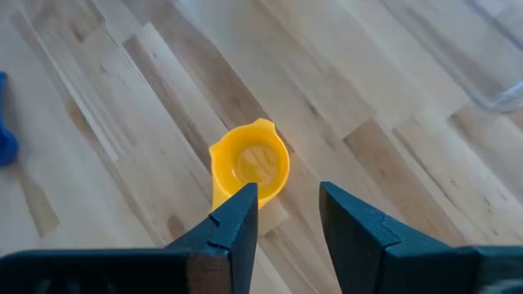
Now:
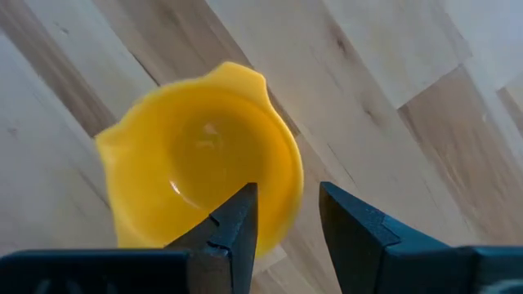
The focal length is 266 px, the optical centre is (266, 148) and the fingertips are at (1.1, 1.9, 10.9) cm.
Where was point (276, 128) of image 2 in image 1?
[282, 149]
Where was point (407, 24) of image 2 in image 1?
[342, 99]
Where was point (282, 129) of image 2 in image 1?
[284, 149]
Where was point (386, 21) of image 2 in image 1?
[332, 98]
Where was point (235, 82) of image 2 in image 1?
[263, 125]
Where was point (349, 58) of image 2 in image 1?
[316, 115]
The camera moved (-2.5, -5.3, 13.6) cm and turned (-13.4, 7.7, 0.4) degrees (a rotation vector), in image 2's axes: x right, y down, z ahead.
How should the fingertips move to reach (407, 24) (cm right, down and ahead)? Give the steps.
In image 1: (342, 99)
Lens distortion: small
Without the rotation = (342, 99) rotated by (13.4, -7.7, -0.4) degrees = (308, 33)
Shift in x = 308 - 407 = -99 px
Pixels from centre = 308 - 266 = 42 px
Depth = (focal length × move right - pixels from centre × move ahead) / shift = (266 × (-2.5) - 42 × 13.6) / (-99) = (-665 - 571.2) / (-99) = -1236.2 / (-99) = 12.5 cm
Right of the camera = (x - centre x) × depth / focal length = (407 - 266) × 12.5 / 266 = 6.6 cm
Down from the camera = (y - centre y) × depth / focal length = (24 - 148) × 12.5 / 266 = -5.8 cm
From the fingertips = (right, down, depth) - fingertips = (6.6, -5.8, 12.5) - (1.1, 1.9, 10.9) = (5.5, -7.7, 1.6) cm
Between the fingers? no
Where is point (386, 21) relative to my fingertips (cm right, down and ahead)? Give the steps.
In image 1: (332, 98)
Lens distortion: small
Without the rotation = (332, 98) rotated by (13.4, -7.7, -0.4) degrees = (298, 31)
Shift in x = 298 - 386 = -88 px
Pixels from centre = 298 - 266 = 32 px
Depth = (focal length × move right - pixels from centre × move ahead) / shift = (266 × (-2.5) - 32 × 13.6) / (-88) = (-665 - 435.2) / (-88) = -1100.2 / (-88) = 12.5 cm
Right of the camera = (x - centre x) × depth / focal length = (386 - 266) × 12.5 / 266 = 5.6 cm
Down from the camera = (y - centre y) × depth / focal length = (21 - 148) × 12.5 / 266 = -6.0 cm
From the fingertips = (right, down, depth) - fingertips = (5.6, -6.0, 12.5) - (1.1, 1.9, 10.9) = (4.5, -7.9, 1.6) cm
Between the fingers? no
